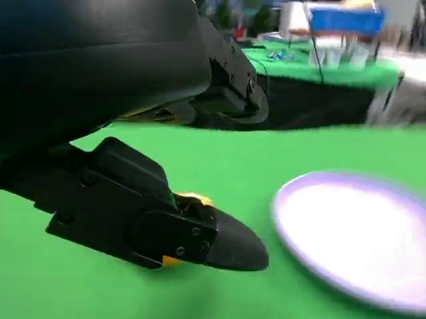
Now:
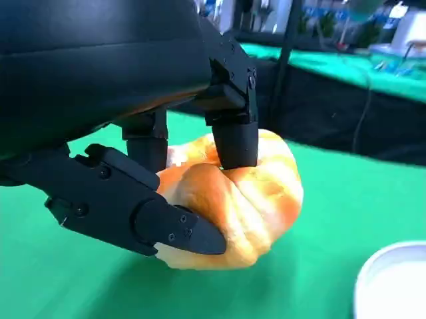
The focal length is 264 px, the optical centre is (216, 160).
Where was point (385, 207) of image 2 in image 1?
[291, 162]
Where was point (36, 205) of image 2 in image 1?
[38, 226]
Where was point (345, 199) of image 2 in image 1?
[265, 163]
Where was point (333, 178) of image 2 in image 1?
[255, 150]
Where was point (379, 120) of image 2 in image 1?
[280, 99]
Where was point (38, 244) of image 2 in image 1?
[60, 248]
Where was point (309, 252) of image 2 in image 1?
[249, 201]
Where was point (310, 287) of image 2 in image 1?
[254, 218]
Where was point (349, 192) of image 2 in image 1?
[267, 157]
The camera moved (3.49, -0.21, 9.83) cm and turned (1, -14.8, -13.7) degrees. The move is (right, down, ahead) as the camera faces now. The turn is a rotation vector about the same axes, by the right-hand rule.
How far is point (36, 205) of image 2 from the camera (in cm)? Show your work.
Same point in image 1: (38, 226)
Lens distortion: small
With the camera's turn undone = (38, 226) rotated by (-1, 14.8, 13.7) degrees = (114, 191)
Parallax in x = 114 − 36 = 78 px
Pixels from centre = 114 − 216 = -102 px
Depth = (focal length × move right − pixels from centre × move ahead) ÷ parallax = (264 × 3.49 − (-102) × 9.83) ÷ 78 = (921.36 − (-1002.66)) ÷ 78 = 1924.02 ÷ 78 = 24.7 cm
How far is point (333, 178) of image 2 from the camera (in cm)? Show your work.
Same point in image 1: (255, 150)
Lens distortion: small
With the camera's turn undone = (255, 150) rotated by (-1, 14.8, 13.7) degrees = (329, 173)
Parallax in y = 173 − 178 = -5 px, too small to triangulate
Depth ≈ 35.6 cm
